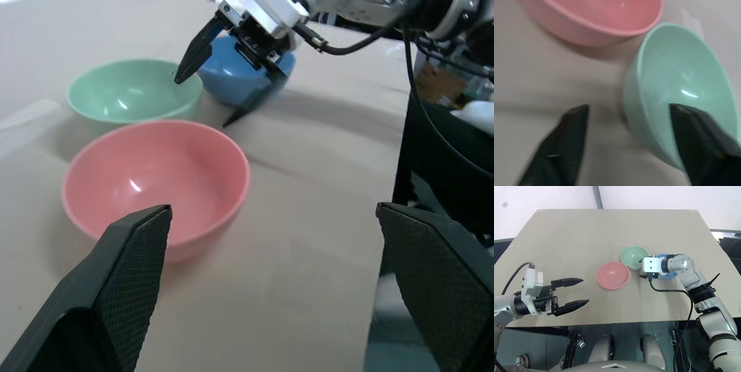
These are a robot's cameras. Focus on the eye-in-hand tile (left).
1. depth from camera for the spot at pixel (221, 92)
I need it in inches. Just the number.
15
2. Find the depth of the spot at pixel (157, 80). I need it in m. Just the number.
0.38
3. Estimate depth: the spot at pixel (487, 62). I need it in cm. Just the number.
30
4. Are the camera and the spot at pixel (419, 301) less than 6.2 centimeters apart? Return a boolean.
False
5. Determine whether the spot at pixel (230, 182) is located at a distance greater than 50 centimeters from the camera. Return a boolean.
False
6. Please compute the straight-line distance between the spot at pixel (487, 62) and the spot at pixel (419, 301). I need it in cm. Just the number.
33
